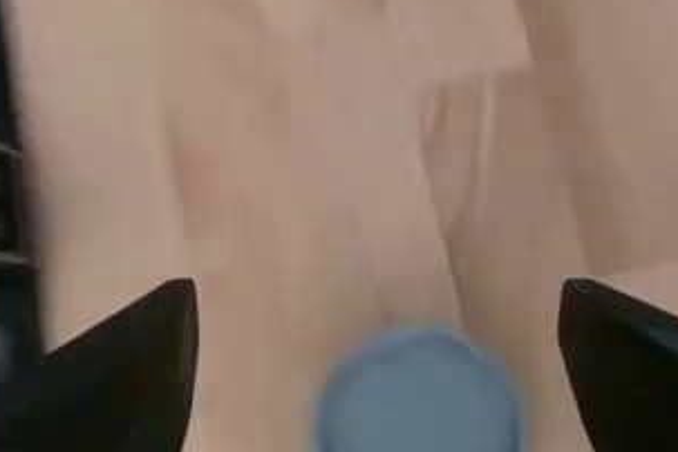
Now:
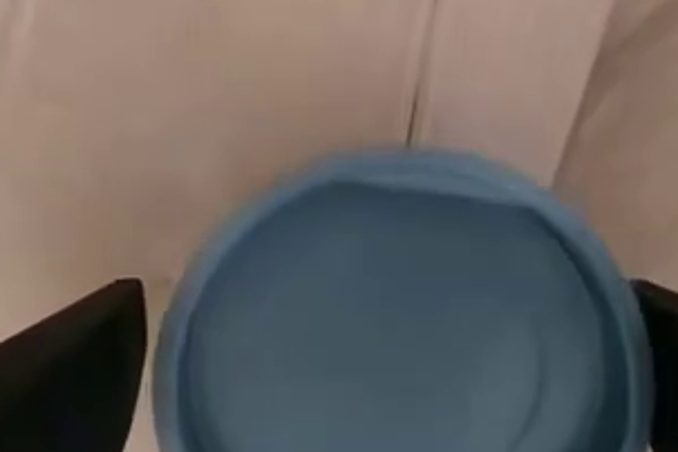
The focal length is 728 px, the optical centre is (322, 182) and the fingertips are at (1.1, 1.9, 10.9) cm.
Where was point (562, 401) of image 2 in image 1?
[496, 431]
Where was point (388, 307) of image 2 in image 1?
[407, 399]
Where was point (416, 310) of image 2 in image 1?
[417, 394]
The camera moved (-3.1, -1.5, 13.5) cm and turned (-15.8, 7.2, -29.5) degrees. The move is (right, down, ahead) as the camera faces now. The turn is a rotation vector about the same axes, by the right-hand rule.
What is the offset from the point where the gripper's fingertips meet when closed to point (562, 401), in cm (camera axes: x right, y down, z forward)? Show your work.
Match in image 1: (496, 431)
Lens distortion: small
Without the rotation = (496, 431) rotated by (15.8, -7.2, 29.5) degrees = (312, 254)
Disparity in x = 312 − 562 = -250 px
Pixels from centre = 312 − 322 = -10 px
Depth = (focal length × move right − pixels from centre × move ahead) ÷ disparity = (728 × (-3.1) − (-10) × 13.5) ÷ (-250) = (-2256.8 − (-135)) ÷ (-250) = -2121.8 ÷ (-250) = 8.5 cm
Right of the camera = (x − centre x) × depth ÷ focal length = (562 − 322) × 8.5 ÷ 728 = 2.8 cm
Down from the camera = (y − centre y) × depth ÷ focal length = (401 − 182) × 8.5 ÷ 728 = 2.6 cm
From the fingertips = (right, down, depth) − fingertips = (2.8, 2.6, 8.5) − (1.1, 1.9, 10.9) = (1.7, 0.7, -2.4) cm
Would closing now pinch that exact spot? maybe
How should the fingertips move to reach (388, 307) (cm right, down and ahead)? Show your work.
Match in image 1: (407, 399)
Lens distortion: small
Without the rotation = (407, 399) rotated by (15.8, -7.2, 29.5) degrees = (254, 191)
Disparity in x = 254 − 388 = -134 px
Pixels from centre = 254 − 322 = -68 px
Depth = (focal length × move right − pixels from centre × move ahead) ÷ disparity = (728 × (-3.1) − (-68) × 13.5) ÷ (-134) = (-2256.8 − (-918)) ÷ (-134) = -1338.8 ÷ (-134) = 10.0 cm
Right of the camera = (x − centre x) × depth ÷ focal length = (388 − 322) × 10.0 ÷ 728 = 0.9 cm
Down from the camera = (y − centre y) × depth ÷ focal length = (307 − 182) × 10.0 ÷ 728 = 1.7 cm
From the fingertips = (right, down, depth) − fingertips = (0.9, 1.7, 10.0) − (1.1, 1.9, 10.9) = (-0.2, -0.2, -0.9) cm
Would closing now pinch that exact spot? yes
